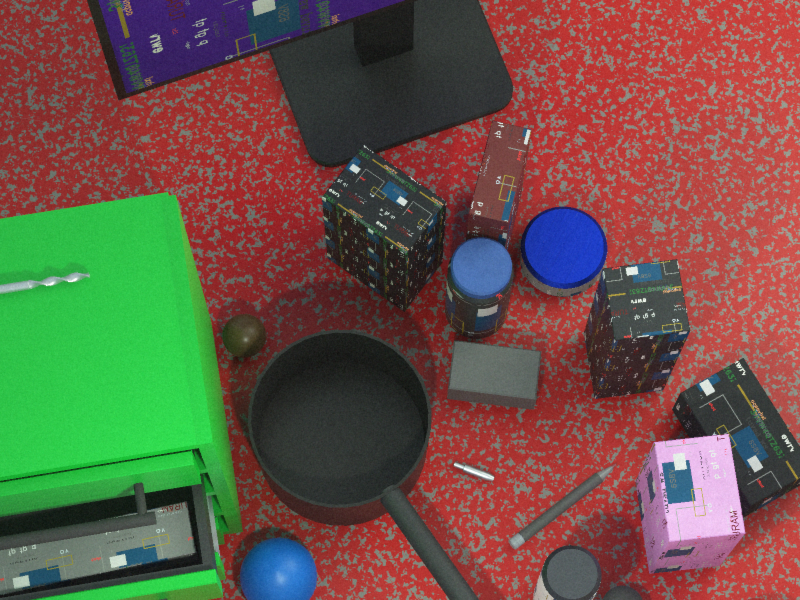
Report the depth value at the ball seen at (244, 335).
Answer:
2.08 metres
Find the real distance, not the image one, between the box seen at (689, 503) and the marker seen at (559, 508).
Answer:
0.18 metres
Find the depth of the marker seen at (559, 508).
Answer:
2.06 metres
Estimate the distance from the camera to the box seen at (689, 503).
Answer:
1.91 metres
